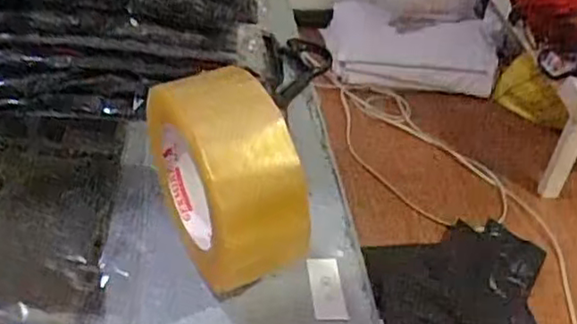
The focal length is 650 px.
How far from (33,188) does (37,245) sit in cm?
4.9

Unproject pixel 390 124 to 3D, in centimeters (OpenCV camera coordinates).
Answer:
(26.6, -9.8, 169.7)

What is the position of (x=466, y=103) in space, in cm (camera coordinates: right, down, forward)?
(48.6, -16.1, 177.6)

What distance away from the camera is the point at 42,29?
49.8 cm

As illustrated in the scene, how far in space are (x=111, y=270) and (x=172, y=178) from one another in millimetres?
70

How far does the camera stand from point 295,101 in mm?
569

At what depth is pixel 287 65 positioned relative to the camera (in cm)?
59.3

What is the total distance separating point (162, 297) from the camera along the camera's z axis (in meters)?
0.41

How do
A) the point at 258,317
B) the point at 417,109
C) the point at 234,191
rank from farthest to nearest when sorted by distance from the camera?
the point at 417,109 → the point at 258,317 → the point at 234,191

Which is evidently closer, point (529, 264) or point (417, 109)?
point (529, 264)

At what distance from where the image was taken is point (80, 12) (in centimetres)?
49.2

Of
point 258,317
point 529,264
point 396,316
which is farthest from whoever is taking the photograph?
point 529,264

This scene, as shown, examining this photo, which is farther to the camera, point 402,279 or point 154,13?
point 402,279

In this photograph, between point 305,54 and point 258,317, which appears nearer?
point 258,317

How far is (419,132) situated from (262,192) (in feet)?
4.63

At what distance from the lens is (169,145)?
0.41m

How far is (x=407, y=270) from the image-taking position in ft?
4.09

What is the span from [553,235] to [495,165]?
34.8 centimetres

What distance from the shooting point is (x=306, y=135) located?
53.3 cm

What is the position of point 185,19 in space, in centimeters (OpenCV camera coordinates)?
(-8.0, -11.0, 50.5)

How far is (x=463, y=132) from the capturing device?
5.688 ft

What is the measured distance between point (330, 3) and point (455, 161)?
2.256 ft

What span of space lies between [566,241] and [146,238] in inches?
50.29
